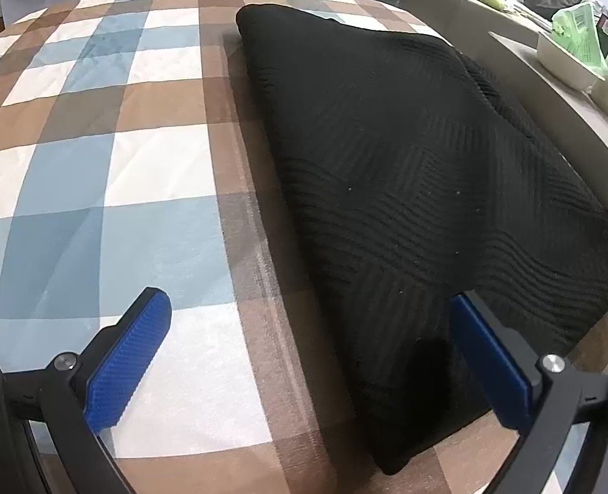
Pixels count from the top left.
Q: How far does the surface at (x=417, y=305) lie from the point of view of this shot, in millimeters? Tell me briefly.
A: The estimated depth of the surface at (x=417, y=305) from the camera is 138 mm.
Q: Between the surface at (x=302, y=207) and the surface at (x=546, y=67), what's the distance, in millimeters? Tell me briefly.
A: The Euclidean distance from the surface at (x=302, y=207) to the surface at (x=546, y=67) measures 437 mm.
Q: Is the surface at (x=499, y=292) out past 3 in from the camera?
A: Yes
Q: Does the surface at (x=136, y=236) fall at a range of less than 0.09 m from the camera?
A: No
